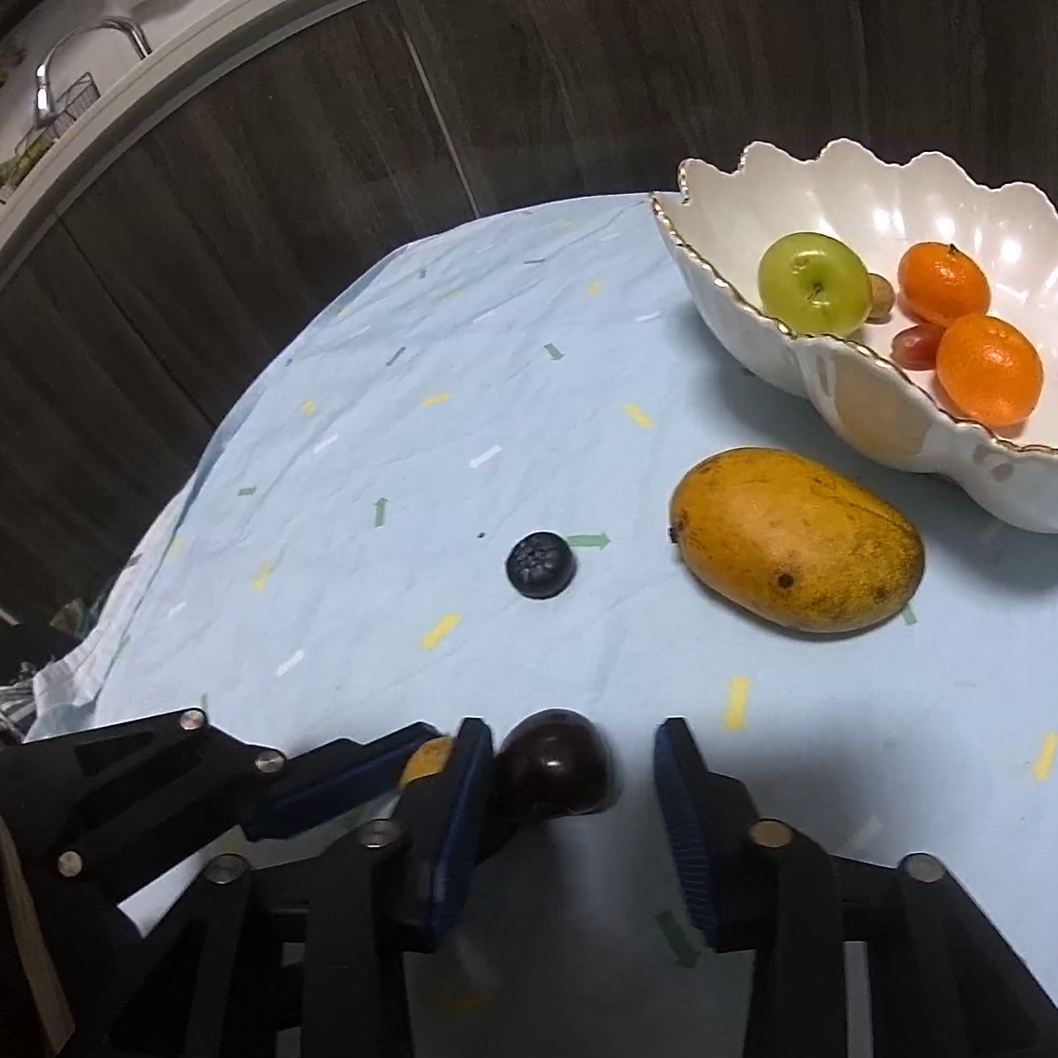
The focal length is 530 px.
1. Please report the distance between the lens and the green apple. Measure in centimetres.
16.2
2. check: width of the blueberry < 1 cm? True or false?
False
3. Guess how far the dark purple fruit is from the lens. Measure in centimetres.
11.8
4. Which of the blueberry or the white scalloped bowl is the shorter distance from the camera?
white scalloped bowl
5. What's the distance between the dark purple fruit at x=555, y=763 and the big yellow mango at x=797, y=538? Measure in centimetres.
7.9
